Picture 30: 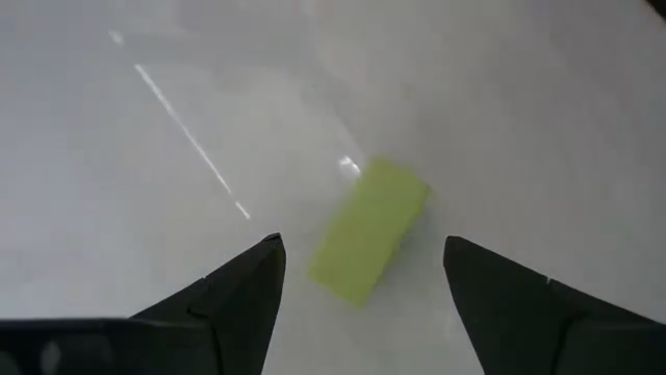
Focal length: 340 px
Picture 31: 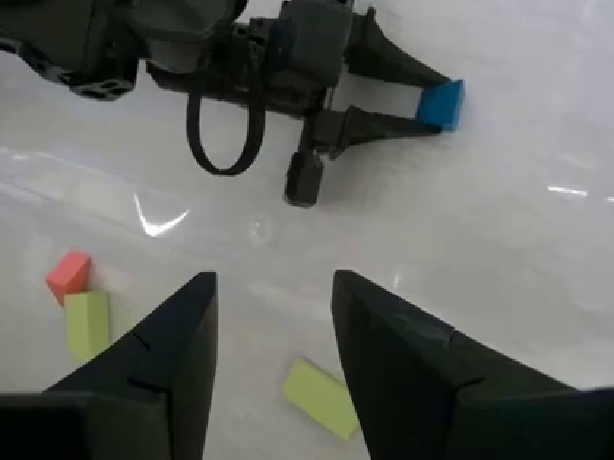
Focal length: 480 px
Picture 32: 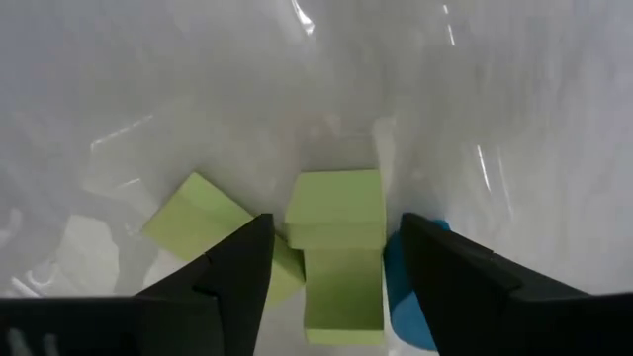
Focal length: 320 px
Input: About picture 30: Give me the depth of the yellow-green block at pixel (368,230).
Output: It's 14.6 centimetres away.
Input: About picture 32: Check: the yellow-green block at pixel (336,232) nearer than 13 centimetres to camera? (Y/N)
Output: Y
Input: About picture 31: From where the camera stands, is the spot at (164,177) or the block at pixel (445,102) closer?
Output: The block at pixel (445,102) is closer to the camera.
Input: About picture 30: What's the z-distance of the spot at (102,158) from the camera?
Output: Estimated at 18.7 centimetres.
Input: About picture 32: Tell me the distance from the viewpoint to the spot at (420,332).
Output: About 10.9 centimetres from the camera.
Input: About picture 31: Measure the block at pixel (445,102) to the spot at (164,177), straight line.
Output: Roughly 25.6 centimetres.
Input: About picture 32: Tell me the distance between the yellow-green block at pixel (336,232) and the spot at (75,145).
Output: That's roughly 10.8 centimetres.
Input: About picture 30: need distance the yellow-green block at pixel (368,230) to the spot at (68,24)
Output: Somewhere around 21.1 centimetres.
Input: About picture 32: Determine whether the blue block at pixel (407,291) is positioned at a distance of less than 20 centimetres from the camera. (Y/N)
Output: Y
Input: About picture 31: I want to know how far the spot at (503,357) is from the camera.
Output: About 7.3 centimetres.
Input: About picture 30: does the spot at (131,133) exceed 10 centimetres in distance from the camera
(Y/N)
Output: Y
